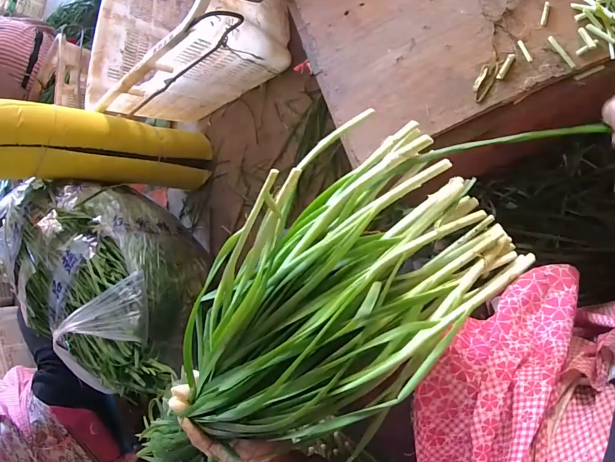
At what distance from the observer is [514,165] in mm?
595

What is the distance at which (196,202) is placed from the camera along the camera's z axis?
109.2 centimetres

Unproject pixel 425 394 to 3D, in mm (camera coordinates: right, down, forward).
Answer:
(98, 147, 313)

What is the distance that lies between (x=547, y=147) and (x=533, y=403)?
1.560 ft

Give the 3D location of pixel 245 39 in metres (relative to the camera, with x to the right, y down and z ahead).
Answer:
(-0.152, -0.386, 0.735)

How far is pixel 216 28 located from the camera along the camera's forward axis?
26.32 inches

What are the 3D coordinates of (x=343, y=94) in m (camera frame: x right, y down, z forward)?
(0.039, -0.173, 0.475)

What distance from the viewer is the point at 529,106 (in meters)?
0.37

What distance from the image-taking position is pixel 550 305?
1.135ft

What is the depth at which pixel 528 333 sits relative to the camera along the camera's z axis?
1.089 ft

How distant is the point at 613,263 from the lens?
470 millimetres

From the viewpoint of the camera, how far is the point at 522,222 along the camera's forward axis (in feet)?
1.81

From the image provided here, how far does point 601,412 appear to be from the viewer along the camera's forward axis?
9.06 inches
